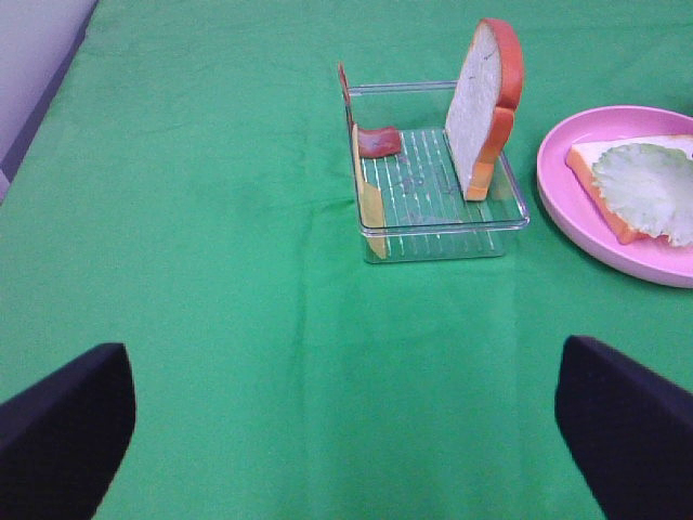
Which way and how far, horizontally and vertically, to line the fingers up with the upright bread slice (metres)? Digits only. Count left and down as positive.
(-0.119, -0.020)
Is the bacon strip less than 0.3 meters away from the gripper tips or not?
no
Tell me the sideways distance I'd have to cover to line up with the cheese square. Report lengths in metres. Digits only. Use signs: + is left.
-0.031
